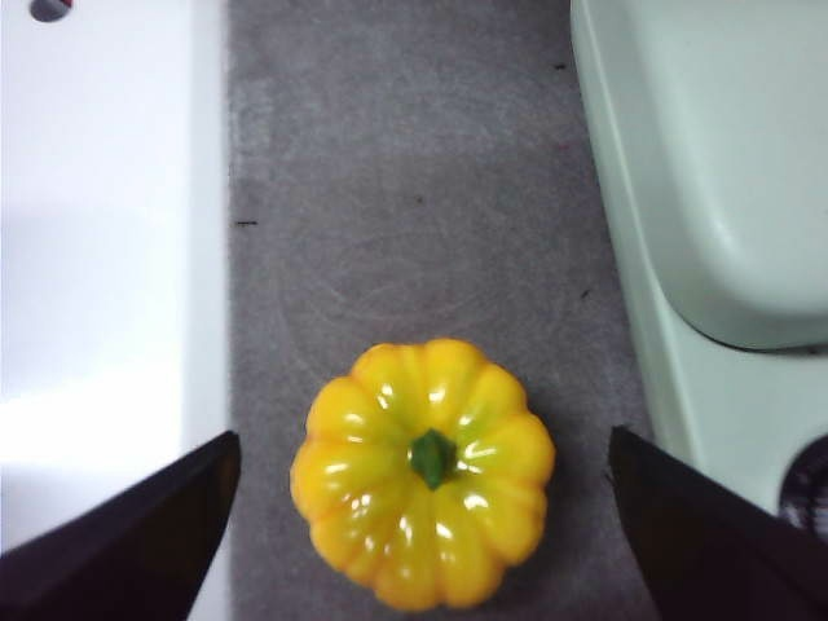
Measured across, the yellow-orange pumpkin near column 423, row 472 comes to 7.4 cm.
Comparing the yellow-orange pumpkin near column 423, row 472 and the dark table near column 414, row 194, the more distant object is the dark table.
